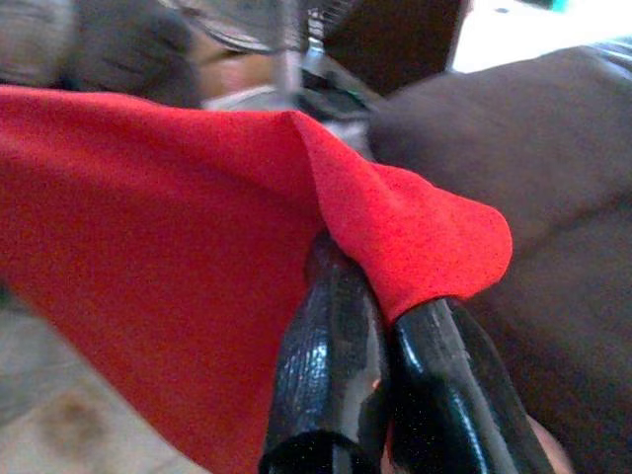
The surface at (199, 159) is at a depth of 4.1 inches.
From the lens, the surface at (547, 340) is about 18.3 inches away.
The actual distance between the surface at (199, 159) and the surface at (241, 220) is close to 0.8 inches.
